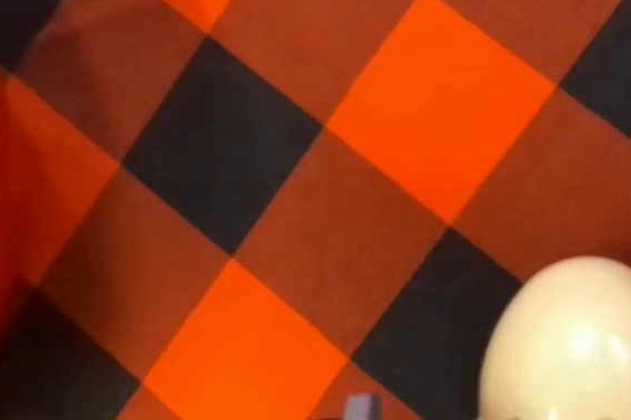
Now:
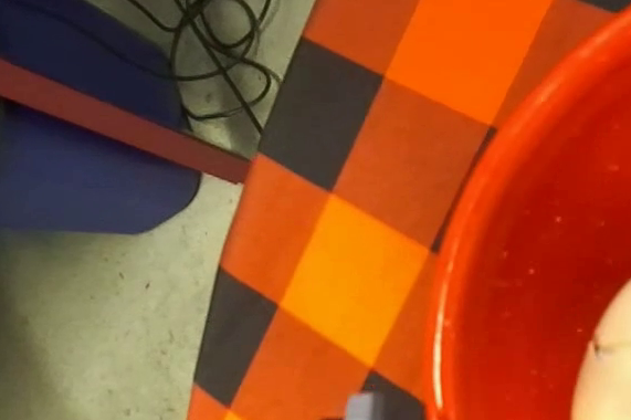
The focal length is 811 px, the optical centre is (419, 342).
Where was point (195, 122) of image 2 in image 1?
out of view
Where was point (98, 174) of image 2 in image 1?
out of view
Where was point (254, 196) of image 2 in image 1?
out of view
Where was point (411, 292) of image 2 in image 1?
out of view
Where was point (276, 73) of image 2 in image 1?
out of view
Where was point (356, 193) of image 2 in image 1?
out of view
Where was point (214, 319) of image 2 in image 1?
out of view
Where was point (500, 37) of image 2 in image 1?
out of view
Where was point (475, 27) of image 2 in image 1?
out of view
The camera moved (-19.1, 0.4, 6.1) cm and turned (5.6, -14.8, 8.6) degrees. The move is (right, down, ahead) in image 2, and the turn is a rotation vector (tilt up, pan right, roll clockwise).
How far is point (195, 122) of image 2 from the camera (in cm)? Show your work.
In image 1: out of view, so can't triangulate
Depth by eye: about 131.3 cm
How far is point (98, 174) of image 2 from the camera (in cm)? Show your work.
In image 1: out of view, so can't triangulate
Depth by eye: about 112.8 cm
